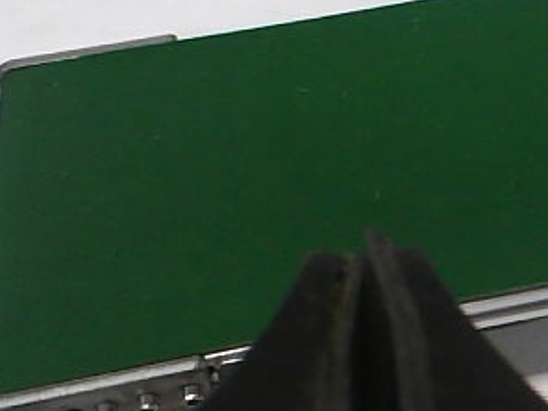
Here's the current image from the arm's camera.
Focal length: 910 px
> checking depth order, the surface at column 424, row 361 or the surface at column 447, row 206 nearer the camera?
The surface at column 424, row 361
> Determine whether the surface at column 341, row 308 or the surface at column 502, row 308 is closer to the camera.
The surface at column 341, row 308
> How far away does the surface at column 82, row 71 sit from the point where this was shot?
0.397 m
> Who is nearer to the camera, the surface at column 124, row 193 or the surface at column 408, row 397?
The surface at column 408, row 397
